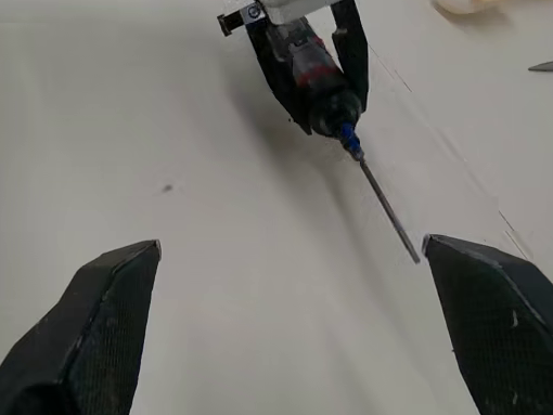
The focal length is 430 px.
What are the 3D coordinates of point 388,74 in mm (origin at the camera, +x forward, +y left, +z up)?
(383, -99, 118)

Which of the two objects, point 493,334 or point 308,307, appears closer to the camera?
point 493,334

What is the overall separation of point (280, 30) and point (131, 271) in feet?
0.74

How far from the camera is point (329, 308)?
0.25m

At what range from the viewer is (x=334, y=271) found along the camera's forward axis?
26.4 cm

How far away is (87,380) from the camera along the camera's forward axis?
0.06m

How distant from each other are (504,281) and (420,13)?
448mm

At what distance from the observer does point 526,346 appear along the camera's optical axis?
0.218 ft

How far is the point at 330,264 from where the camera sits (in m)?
0.27

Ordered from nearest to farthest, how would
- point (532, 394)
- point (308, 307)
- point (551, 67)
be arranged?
point (532, 394) < point (308, 307) < point (551, 67)

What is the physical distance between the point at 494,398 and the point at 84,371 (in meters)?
0.07

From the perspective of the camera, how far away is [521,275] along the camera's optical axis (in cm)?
7.3

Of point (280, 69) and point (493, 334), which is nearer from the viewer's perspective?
point (493, 334)

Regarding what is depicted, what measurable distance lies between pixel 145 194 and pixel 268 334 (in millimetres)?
115

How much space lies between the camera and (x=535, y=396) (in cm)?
6.5

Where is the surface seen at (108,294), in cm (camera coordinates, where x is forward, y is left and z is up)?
(6.9, 2.8, -1.4)

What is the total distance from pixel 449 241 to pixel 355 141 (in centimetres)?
17.6

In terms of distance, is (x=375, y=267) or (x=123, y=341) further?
(x=375, y=267)

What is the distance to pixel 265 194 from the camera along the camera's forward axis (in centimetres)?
28.5

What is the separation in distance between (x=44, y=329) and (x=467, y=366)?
77 millimetres

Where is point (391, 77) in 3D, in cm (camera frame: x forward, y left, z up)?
(38.2, -10.2, 11.5)

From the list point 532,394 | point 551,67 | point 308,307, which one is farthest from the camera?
point 551,67

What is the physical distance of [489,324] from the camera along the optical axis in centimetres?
7.6
